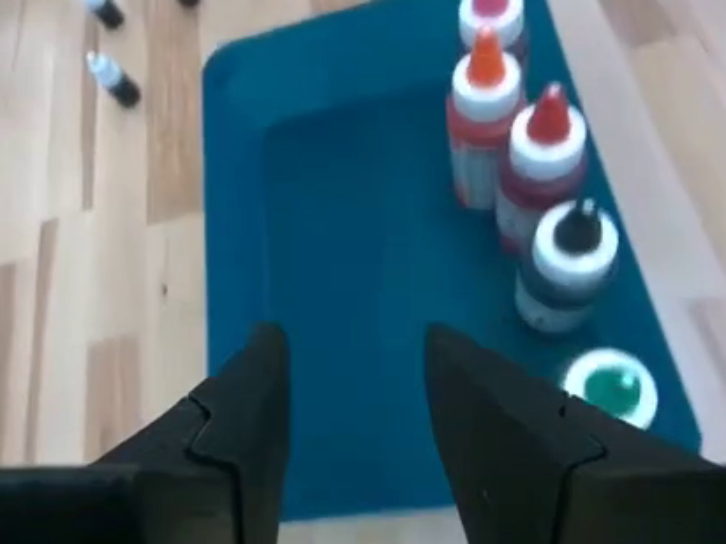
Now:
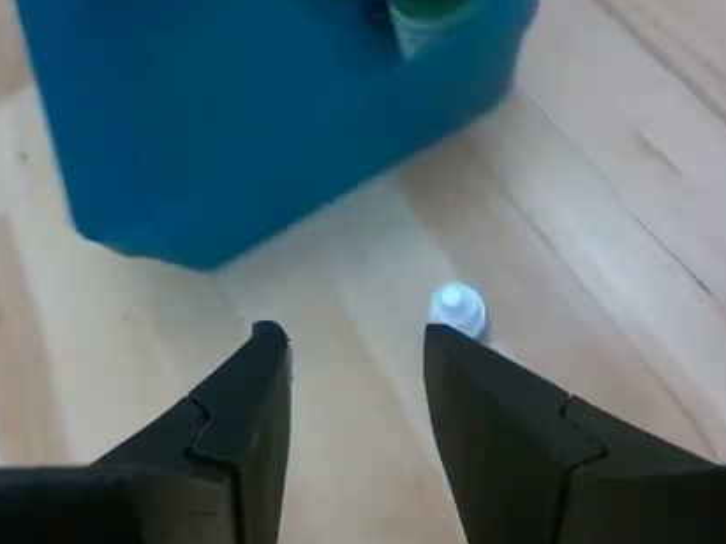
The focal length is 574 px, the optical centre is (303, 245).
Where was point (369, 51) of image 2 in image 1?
[502, 347]
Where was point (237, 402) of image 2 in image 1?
on the gripper
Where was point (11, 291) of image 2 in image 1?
[125, 419]
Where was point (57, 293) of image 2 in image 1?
hidden
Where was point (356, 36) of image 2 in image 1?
[495, 324]
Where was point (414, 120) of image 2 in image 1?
hidden
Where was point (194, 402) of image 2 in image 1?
on the gripper
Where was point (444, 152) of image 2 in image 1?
hidden
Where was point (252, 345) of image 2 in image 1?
on the gripper
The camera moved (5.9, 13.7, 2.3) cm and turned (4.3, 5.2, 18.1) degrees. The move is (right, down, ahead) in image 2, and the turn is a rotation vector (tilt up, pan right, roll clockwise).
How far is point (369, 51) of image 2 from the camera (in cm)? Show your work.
In image 1: (502, 347)
Lens distortion: small
Without the rotation = (502, 347) rotated by (-4.3, -5.2, -18.1) degrees = (476, 330)
Shift in y = 330 - 51 = 279 px
Pixels from centre = 330 - 245 = 85 px
Depth = (focal length * move down - pixels from centre * move ahead) / shift = (574 * 13.7 - 85 * 2.3) / 279 = (7863.8 - 195.5) / 279 = 7668.3 / 279 = 27.5 cm
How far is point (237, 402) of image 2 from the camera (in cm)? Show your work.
In image 1: it moves with the camera, so can't triangulate
Estimated depth: about 7.3 cm
